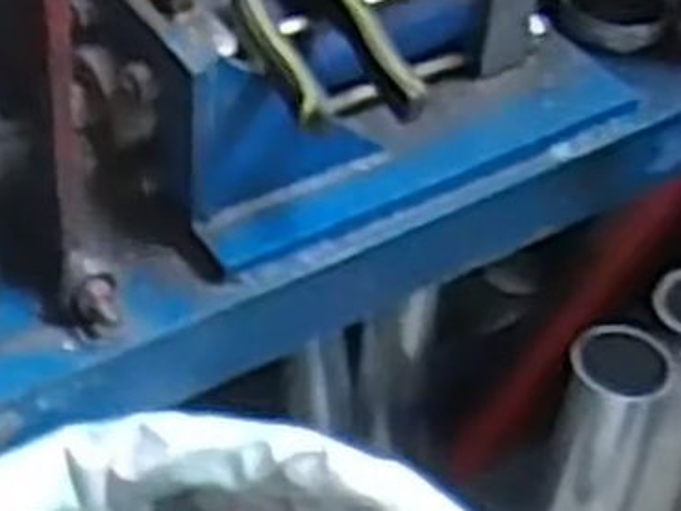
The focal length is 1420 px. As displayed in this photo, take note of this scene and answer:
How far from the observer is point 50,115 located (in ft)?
1.89

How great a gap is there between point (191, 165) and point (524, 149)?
0.19m

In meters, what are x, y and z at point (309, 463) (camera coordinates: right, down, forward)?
(-0.015, 0.089, 0.629)

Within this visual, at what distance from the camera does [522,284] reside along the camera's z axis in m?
1.11

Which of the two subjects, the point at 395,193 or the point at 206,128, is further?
the point at 395,193

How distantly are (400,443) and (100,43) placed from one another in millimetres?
487

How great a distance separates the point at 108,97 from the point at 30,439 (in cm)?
15.9

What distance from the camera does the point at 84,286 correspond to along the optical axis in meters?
0.63

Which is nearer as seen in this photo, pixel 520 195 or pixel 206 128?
pixel 206 128

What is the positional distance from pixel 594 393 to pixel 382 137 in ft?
0.74

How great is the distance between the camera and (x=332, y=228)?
2.271 feet

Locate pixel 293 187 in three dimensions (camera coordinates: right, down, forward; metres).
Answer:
(-0.023, -0.032, 0.687)

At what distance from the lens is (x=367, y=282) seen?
0.71 meters

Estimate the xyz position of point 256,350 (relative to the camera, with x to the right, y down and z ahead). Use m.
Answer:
(-0.042, 0.046, 0.701)

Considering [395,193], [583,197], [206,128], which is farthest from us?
[583,197]

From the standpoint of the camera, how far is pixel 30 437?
630 millimetres

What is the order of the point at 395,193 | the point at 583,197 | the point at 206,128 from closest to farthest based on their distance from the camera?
the point at 206,128, the point at 395,193, the point at 583,197

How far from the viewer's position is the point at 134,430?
2.098 ft

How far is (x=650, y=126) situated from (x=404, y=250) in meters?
0.15

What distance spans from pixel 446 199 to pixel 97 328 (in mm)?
189

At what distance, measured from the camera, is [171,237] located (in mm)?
679

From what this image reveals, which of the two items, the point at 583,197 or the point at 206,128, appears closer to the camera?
the point at 206,128

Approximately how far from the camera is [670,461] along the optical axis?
37.83 inches
